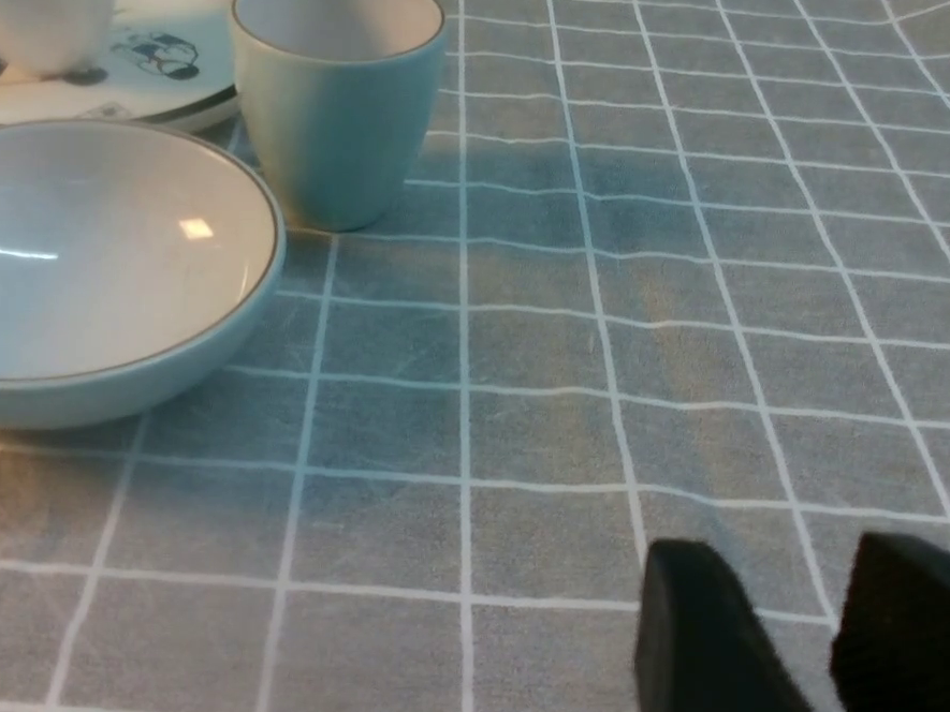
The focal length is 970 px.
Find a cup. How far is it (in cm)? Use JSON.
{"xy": [337, 31], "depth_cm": 36.2}
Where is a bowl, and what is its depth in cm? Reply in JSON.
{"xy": [46, 270], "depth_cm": 32.9}
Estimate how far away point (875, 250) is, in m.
0.391
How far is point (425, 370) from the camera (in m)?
0.321
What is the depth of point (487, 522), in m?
0.277
